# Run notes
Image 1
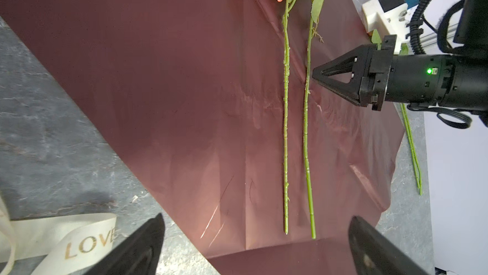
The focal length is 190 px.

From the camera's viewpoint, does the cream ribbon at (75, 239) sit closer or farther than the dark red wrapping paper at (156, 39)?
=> closer
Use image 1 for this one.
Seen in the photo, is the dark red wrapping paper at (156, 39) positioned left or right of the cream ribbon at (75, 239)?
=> right
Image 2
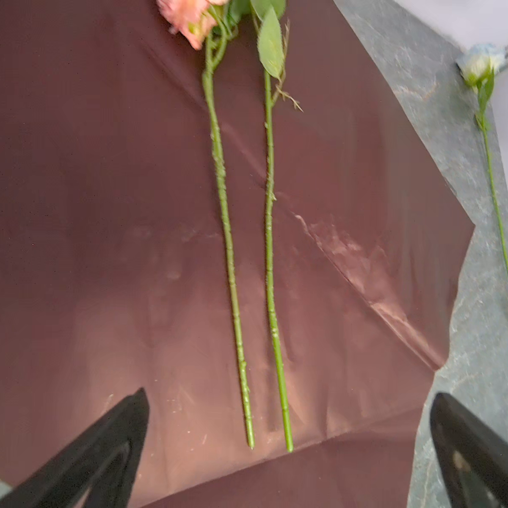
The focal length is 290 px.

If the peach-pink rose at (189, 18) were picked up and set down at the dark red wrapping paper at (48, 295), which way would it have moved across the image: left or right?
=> left
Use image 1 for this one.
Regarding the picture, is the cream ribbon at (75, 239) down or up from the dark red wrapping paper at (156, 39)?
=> down
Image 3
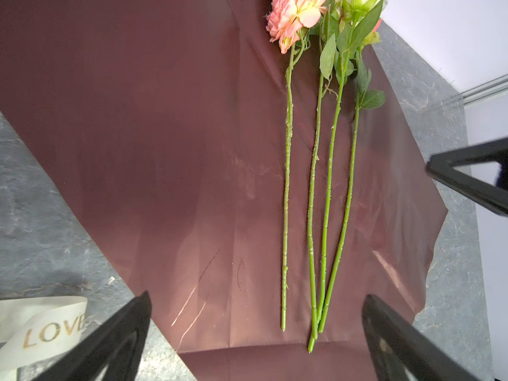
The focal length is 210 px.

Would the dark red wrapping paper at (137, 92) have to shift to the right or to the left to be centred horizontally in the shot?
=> right
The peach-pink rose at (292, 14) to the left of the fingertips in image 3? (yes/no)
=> no
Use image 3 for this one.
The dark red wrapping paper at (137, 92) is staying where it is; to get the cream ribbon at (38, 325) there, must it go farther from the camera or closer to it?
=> farther
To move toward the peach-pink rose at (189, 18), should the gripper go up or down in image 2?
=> up
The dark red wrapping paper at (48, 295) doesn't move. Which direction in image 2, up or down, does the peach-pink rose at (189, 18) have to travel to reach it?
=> down
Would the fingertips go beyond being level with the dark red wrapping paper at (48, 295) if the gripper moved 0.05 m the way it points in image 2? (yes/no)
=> no
